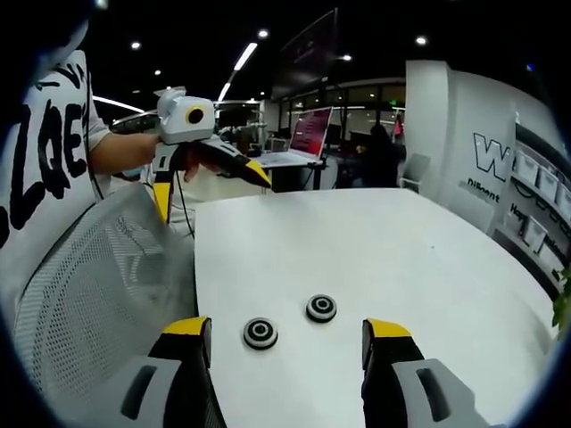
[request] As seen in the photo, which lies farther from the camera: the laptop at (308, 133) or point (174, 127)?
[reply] laptop at (308, 133)
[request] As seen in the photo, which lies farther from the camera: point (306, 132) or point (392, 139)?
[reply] point (392, 139)
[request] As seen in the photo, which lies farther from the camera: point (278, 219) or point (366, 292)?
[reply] point (278, 219)
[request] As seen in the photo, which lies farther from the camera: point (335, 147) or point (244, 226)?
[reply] point (335, 147)
